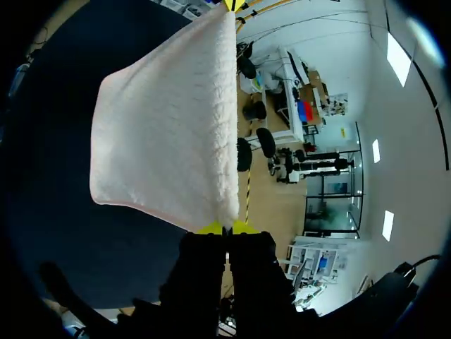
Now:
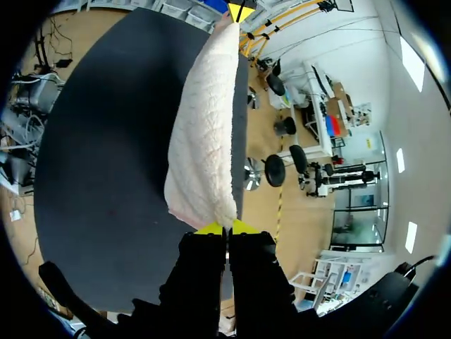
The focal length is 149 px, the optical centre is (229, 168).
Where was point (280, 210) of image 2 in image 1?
[248, 195]
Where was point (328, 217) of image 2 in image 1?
[301, 204]
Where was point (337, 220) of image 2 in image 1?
[310, 206]
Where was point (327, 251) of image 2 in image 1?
[301, 237]
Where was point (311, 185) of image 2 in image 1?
[281, 171]
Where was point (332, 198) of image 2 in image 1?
[304, 185]
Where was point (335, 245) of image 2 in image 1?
[309, 231]
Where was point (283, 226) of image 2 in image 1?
[252, 212]
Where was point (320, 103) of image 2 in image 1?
[294, 88]
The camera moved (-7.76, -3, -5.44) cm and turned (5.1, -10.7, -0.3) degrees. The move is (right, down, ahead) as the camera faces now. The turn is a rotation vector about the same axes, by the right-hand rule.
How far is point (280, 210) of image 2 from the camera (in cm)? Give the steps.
Same point in image 1: (248, 195)
Lens distortion: small
Without the rotation = (248, 195) rotated by (-5.1, 10.7, 0.3) degrees = (278, 211)
Disparity in x = 278 - 280 = -2 px, too small to triangulate
Depth ≈ 182.0 cm
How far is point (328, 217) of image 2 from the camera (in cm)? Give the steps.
Same point in image 1: (301, 204)
Lens distortion: too large to triangulate
Depth ≈ 308.5 cm
